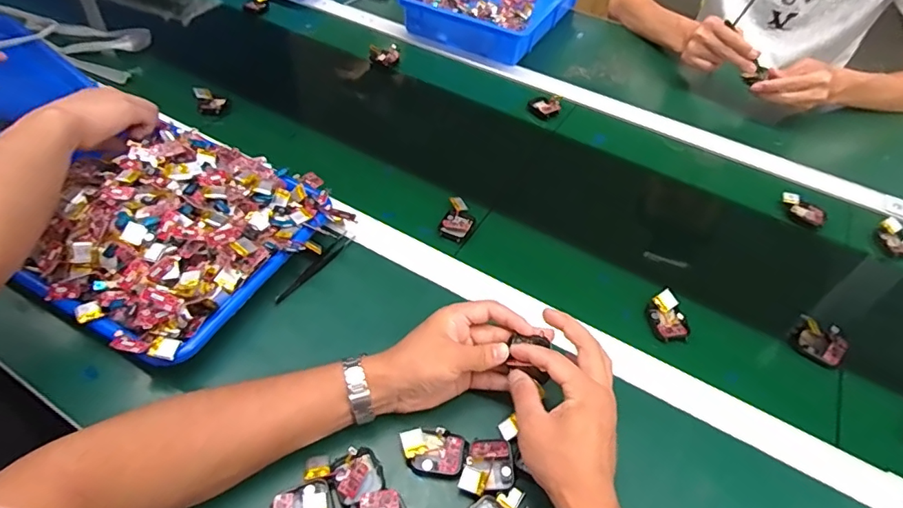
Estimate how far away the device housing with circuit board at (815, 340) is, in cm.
53.5
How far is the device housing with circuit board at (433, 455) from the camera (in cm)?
43.1
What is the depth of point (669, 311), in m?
0.535
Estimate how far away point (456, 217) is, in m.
0.604
